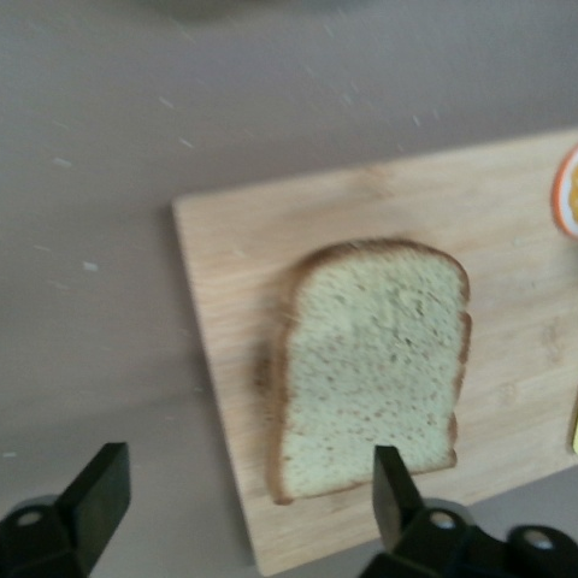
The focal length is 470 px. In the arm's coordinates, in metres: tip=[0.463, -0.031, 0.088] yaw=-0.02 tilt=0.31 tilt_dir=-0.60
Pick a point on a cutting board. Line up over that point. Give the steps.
Cutting board: at (260, 230)
Going straight down, the gripper lands at: (222, 364)
Gap right in the image ≈ 0.022 m
Gap up in the image ≈ 0.068 m
Image right, in the arm's axes = (cos(yaw), sin(yaw)) = (cos(-0.02), sin(-0.02)) = (1.000, -0.020)
Image up, in the arm's axes = (-sin(yaw), cos(yaw)) = (0.020, 1.000)
Move = gap right × image right + gap up × image up = 0.022 × (1.000, -0.020) + 0.068 × (0.020, 1.000) = (0.023, 0.068) m
Goal = tip + move = (0.463, -0.031) + (0.023, 0.068) = (0.486, 0.037) m
Distance to move = √(0.023² + 0.068²) = 0.072 m
Lined up before the move (within 0.02 m)? 0.072 ≥ 0.02, so no
